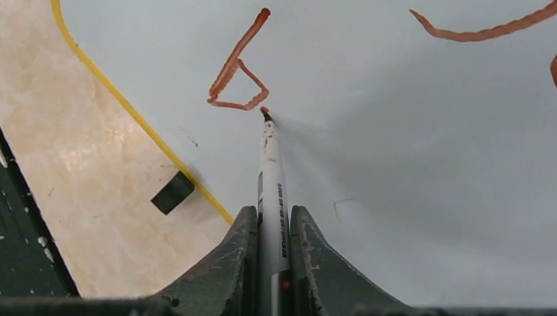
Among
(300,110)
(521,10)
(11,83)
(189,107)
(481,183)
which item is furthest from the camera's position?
(11,83)

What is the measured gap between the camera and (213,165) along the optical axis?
236mm

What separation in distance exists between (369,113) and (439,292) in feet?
0.293

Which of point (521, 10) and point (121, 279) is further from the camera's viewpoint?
point (121, 279)

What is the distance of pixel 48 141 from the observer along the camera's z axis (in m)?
0.278

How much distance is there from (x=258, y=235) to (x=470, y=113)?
3.06 inches

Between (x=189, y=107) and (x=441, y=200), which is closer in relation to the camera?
(x=441, y=200)

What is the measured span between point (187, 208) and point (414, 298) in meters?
0.149

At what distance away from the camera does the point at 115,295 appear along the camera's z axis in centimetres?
28.7

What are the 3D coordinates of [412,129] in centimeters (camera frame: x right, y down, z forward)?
(4.7, -1.0, 15.2)

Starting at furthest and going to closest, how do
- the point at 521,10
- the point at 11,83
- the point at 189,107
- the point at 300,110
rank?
the point at 11,83
the point at 189,107
the point at 300,110
the point at 521,10

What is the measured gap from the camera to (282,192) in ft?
0.482

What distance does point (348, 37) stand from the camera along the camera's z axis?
0.146 m

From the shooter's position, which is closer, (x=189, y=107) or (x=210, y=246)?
(x=189, y=107)

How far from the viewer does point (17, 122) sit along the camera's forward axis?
27.7 centimetres

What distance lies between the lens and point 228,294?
0.076m

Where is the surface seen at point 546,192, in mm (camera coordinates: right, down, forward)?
(85, 11, 136)

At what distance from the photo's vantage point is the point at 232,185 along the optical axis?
23.7 centimetres

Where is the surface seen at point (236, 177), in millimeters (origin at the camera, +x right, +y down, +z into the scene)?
(-21, 10, 230)

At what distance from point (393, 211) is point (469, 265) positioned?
0.036 m

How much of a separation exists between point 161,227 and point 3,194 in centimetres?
10.1

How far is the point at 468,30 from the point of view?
12.4 cm

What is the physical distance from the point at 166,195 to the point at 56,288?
10.7cm
